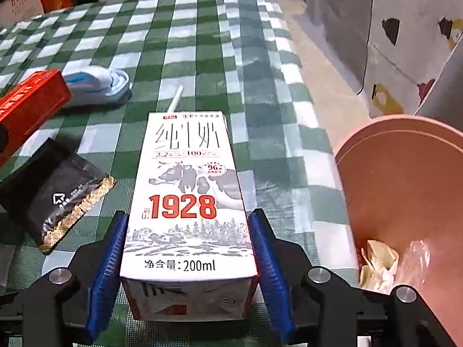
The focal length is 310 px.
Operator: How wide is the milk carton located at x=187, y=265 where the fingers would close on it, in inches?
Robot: 1.7 inches
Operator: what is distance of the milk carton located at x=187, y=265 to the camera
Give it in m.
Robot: 0.093 metres
